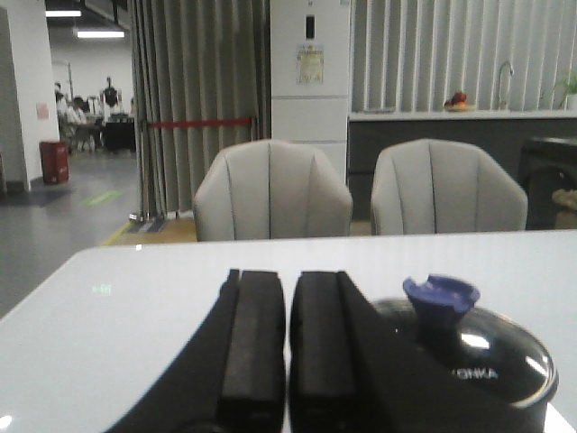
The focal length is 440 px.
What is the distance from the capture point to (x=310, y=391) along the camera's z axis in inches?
3.06

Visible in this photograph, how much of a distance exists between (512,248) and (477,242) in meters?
0.067

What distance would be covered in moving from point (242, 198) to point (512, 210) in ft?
2.760

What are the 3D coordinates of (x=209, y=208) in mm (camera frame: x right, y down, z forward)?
(-241, 38, 1338)

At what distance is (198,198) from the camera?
52.27 inches

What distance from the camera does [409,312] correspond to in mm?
462

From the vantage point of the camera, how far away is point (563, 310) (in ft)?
2.080

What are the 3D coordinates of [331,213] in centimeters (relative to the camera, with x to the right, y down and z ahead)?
(13.2, 5.3, 138.2)

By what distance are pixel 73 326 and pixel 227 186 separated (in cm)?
84.7

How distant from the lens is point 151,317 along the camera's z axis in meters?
0.610

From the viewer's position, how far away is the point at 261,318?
0.094 meters

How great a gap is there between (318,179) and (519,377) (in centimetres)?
110.8

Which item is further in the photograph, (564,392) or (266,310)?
(564,392)

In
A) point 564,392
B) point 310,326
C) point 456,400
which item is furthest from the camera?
point 564,392

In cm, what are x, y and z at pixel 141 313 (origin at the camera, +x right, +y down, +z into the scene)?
(-20.8, 16.4, 62.3)

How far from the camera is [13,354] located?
0.528 meters

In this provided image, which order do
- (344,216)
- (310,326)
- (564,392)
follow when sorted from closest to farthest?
(310,326)
(564,392)
(344,216)

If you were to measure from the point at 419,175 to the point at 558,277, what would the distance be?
745mm

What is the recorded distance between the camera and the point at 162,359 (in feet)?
1.699

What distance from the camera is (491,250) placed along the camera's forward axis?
88.4 centimetres

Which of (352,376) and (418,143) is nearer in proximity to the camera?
(352,376)

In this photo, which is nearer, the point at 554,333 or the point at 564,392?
the point at 564,392

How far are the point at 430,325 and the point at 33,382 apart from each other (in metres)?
0.416
